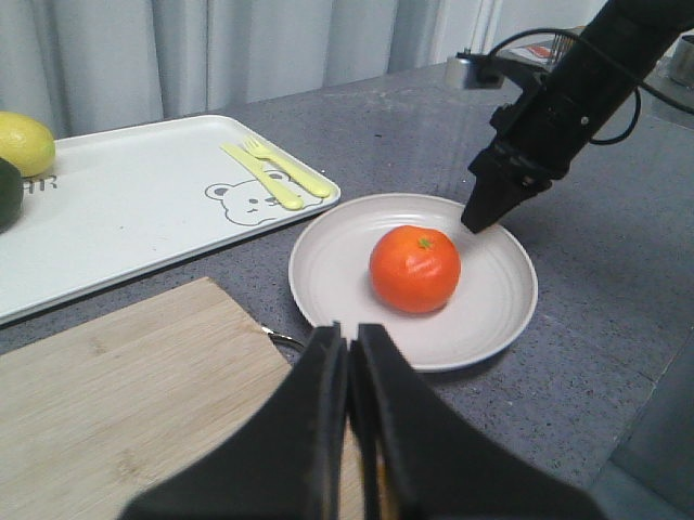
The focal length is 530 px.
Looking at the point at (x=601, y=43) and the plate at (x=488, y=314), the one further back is the plate at (x=488, y=314).
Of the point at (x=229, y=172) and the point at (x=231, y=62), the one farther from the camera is the point at (x=231, y=62).
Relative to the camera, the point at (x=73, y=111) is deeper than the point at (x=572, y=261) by 133 mm.
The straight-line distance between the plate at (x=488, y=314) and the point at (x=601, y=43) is 218 mm.
